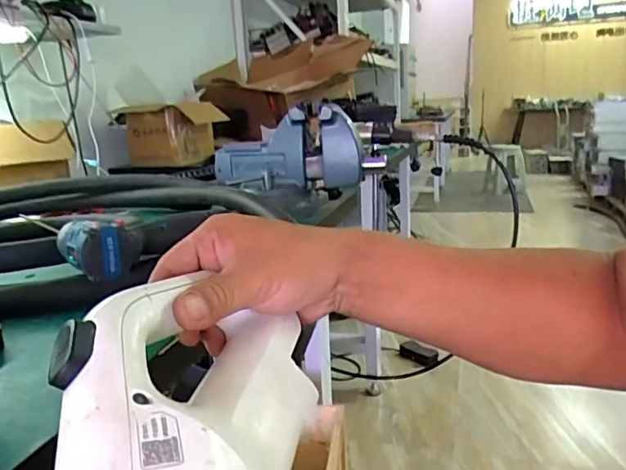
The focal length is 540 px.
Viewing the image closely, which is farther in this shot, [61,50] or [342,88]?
[342,88]

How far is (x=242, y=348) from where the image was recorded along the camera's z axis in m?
0.304

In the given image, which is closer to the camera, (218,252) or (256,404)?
(256,404)

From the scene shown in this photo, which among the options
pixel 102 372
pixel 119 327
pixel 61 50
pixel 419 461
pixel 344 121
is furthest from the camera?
pixel 419 461

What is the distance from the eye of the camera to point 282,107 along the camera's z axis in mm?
2389

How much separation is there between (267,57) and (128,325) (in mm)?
2320

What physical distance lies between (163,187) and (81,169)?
44.0cm

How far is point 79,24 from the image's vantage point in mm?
1240

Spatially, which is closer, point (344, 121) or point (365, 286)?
point (365, 286)

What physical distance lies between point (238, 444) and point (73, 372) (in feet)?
0.248

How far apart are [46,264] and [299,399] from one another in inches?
18.12

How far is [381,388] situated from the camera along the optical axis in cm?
187.7

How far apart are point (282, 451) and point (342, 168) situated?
0.823 meters

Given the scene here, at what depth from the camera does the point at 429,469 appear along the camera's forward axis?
1503mm

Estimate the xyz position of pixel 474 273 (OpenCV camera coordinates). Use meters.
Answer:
(0.108, 0.026, 0.366)

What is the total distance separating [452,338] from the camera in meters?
0.370

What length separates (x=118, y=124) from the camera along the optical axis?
1.720m

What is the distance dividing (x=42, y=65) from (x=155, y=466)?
121.0cm

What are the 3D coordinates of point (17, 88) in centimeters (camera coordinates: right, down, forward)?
(-71.7, -35.4, 132.2)

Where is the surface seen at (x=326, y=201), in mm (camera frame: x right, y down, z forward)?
(26, -67, 1100)

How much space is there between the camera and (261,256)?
320mm

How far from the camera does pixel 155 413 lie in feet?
0.693

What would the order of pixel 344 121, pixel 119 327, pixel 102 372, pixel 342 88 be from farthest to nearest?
1. pixel 342 88
2. pixel 344 121
3. pixel 119 327
4. pixel 102 372
